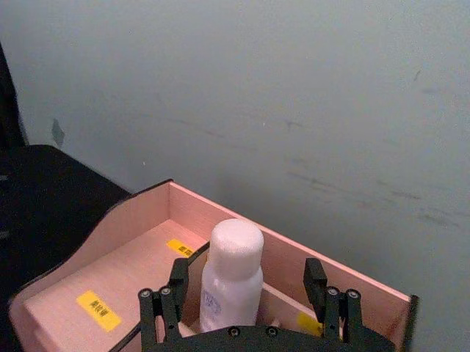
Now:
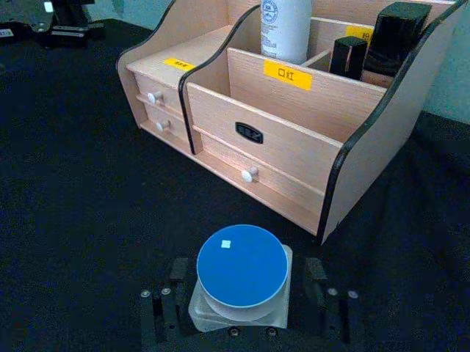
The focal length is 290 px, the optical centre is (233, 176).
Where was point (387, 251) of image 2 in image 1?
out of view
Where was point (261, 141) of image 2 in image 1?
out of view
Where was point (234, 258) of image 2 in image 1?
out of view
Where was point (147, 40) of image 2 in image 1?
[61, 264]
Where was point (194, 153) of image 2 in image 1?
out of view
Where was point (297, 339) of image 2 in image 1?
on the gripper
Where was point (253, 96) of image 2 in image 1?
out of view
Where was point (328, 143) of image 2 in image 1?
out of view
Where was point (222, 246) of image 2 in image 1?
out of view
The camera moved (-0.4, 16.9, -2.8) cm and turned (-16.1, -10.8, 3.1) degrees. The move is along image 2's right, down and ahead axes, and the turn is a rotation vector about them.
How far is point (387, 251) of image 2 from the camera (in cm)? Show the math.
In image 1: out of view, so can't triangulate
Depth by eye ~ 22.5 cm
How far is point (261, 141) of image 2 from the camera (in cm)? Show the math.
In image 1: out of view, so can't triangulate
Depth by eye ~ 23.6 cm
